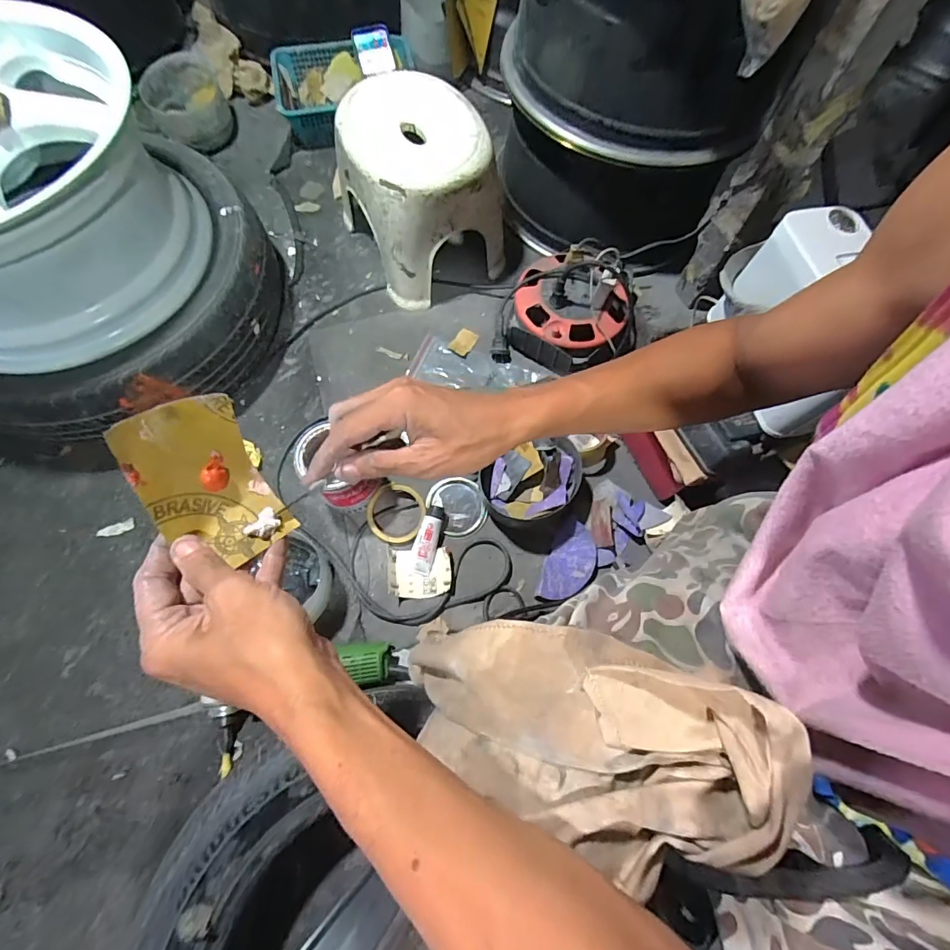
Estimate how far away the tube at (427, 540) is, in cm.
71.2
